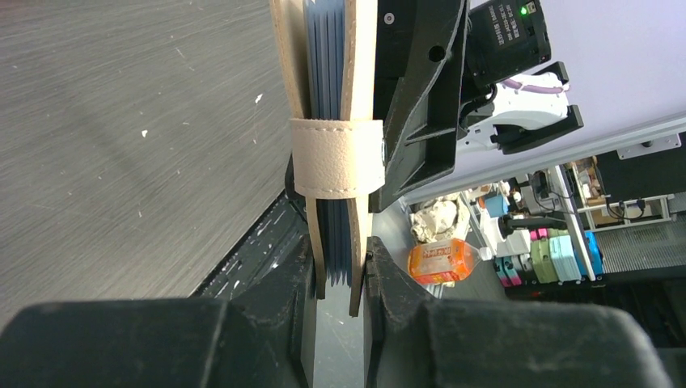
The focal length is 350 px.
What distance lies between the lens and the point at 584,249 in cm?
99.3

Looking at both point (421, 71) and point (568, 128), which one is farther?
point (568, 128)

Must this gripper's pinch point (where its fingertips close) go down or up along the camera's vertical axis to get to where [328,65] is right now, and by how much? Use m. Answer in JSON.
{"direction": "up", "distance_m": 0.058}

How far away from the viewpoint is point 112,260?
0.376 meters

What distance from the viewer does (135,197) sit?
41.3 centimetres

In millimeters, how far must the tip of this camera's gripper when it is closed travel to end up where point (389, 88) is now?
86

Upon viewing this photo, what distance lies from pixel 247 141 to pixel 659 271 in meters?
5.612

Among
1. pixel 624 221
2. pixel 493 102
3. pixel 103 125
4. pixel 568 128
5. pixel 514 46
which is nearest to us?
pixel 514 46

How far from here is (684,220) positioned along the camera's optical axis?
4494 millimetres

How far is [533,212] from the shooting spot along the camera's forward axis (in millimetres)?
1048

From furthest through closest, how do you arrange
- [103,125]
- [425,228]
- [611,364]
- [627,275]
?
[627,275]
[425,228]
[103,125]
[611,364]

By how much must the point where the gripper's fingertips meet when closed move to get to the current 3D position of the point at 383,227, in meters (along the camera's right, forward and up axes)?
(0.105, 0.728, -0.061)

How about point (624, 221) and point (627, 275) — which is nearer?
point (627, 275)

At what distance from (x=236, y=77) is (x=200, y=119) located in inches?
4.94

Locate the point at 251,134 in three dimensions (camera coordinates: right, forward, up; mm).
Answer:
(-155, 592, 104)

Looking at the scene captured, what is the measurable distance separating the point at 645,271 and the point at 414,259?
5066mm

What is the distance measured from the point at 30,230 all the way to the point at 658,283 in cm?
581.7

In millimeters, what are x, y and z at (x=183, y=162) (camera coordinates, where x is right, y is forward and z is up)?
(-218, 476, 46)

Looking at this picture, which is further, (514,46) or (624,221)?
(624,221)

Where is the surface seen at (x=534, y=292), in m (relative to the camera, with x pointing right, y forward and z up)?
(2.723, 4.932, -1.366)

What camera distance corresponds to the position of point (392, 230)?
0.911 m

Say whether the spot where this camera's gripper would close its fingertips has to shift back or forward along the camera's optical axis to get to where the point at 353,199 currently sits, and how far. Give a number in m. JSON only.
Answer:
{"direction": "back", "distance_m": 0.035}

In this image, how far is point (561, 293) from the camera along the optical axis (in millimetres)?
4768

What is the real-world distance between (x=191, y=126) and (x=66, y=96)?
0.488ft

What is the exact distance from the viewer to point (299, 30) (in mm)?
102

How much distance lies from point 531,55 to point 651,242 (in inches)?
231.52

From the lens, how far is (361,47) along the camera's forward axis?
102mm
